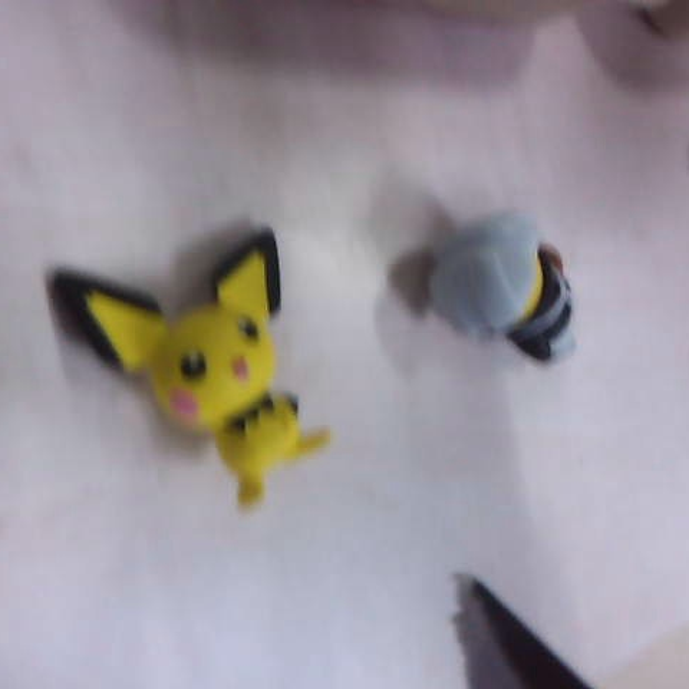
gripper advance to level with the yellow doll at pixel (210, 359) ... 3 inches
